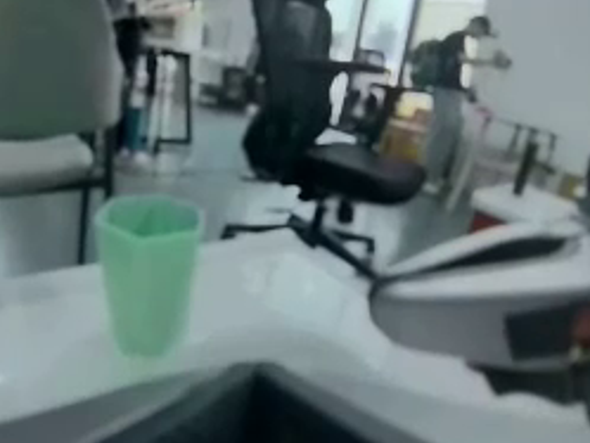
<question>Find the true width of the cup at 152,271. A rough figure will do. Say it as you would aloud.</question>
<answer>Five centimetres</answer>
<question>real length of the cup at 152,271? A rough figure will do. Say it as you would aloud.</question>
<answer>Eleven centimetres</answer>
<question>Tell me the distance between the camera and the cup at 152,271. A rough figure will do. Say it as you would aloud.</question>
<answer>Twenty centimetres</answer>
